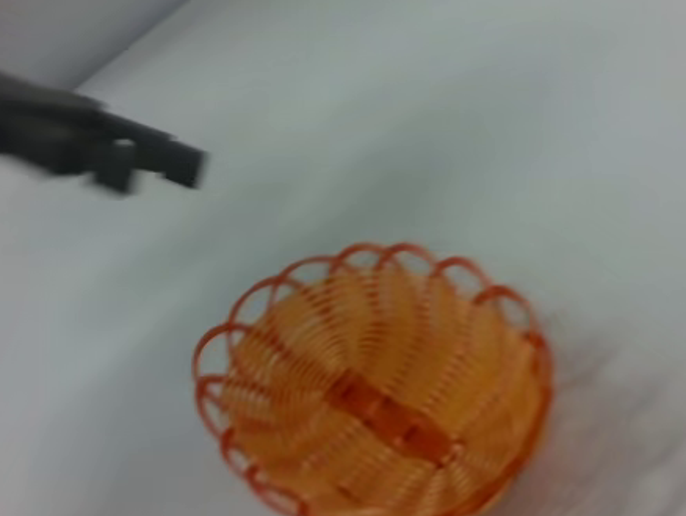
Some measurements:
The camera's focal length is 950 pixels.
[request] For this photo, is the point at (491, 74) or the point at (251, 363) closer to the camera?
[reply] point at (251, 363)
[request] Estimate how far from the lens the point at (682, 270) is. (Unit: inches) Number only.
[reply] 16.6
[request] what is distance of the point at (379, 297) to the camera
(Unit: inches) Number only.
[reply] 18.2
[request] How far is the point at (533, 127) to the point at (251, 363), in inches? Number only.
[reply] 8.3
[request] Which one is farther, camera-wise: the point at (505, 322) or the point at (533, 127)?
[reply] point at (533, 127)
